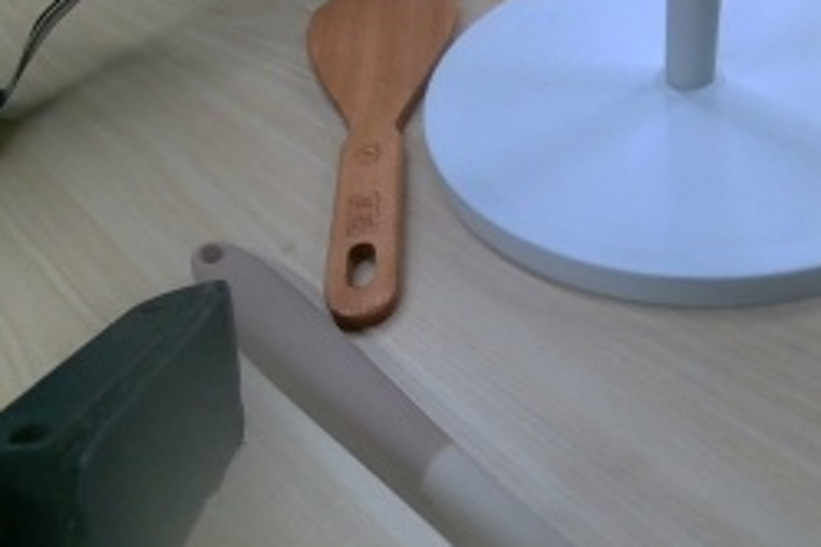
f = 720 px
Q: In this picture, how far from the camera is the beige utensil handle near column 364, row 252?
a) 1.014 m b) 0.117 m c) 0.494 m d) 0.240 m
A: d
